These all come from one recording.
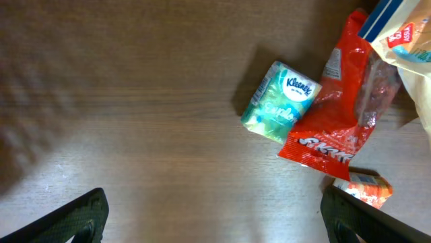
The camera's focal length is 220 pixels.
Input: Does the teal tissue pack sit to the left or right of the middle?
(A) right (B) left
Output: (A) right
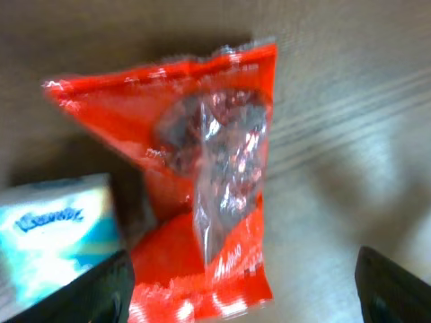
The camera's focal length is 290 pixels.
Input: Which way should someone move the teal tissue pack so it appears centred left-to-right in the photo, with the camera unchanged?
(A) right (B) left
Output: (A) right
